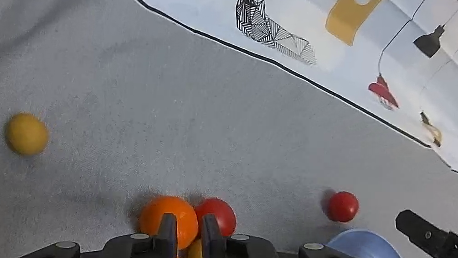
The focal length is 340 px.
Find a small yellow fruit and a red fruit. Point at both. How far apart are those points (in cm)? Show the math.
Small yellow fruit: pixel (26, 135), depth: about 20.1 cm
Red fruit: pixel (229, 216), depth: about 24.6 cm
Offset across the image: about 14.6 cm
Depth offset = 24.6 - 20.1 = 4.5 cm
Total distance = sqrt(offset across the image^2 + depth offset^2) = sqrt(14.6^2 + 4.5^2) = 15.3 cm
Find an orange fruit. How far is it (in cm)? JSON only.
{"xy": [188, 228], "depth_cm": 22.1}
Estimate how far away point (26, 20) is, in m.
0.260
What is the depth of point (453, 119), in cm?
59.2
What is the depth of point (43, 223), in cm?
20.3
